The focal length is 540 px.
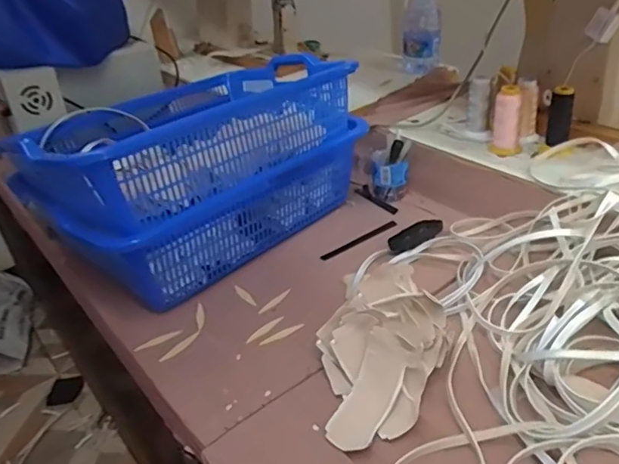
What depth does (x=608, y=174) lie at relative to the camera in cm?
81.7

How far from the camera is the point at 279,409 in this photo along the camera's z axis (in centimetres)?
66.2

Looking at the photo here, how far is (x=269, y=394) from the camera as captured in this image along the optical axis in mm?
683

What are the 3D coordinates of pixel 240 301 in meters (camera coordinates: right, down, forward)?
(-0.107, 0.108, 0.857)

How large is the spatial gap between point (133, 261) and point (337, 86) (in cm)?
44.7

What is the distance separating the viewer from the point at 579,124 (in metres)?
0.996

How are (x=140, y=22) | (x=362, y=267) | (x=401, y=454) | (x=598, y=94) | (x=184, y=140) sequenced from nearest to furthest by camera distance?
(x=401, y=454)
(x=184, y=140)
(x=362, y=267)
(x=598, y=94)
(x=140, y=22)

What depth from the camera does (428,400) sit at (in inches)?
24.68

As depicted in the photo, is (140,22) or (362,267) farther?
(140,22)

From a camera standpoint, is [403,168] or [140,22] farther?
[140,22]

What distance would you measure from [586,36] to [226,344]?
83.0 cm

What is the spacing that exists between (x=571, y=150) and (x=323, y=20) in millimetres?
1213

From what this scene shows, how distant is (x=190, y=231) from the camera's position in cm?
81.2

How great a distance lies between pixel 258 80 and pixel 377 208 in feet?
1.249

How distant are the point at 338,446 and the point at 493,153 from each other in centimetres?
62.1

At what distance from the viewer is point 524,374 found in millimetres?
613

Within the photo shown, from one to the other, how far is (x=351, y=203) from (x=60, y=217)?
509mm

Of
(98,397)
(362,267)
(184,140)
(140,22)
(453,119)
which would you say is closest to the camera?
(184,140)

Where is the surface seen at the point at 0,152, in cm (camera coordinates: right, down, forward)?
(-48.6, -12.6, 88.5)

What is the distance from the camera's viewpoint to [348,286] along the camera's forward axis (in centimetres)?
83.1

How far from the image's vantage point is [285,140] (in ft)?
2.892

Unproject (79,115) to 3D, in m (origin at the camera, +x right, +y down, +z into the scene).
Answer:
(-0.412, -0.210, 1.001)

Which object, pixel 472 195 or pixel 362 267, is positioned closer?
pixel 362 267
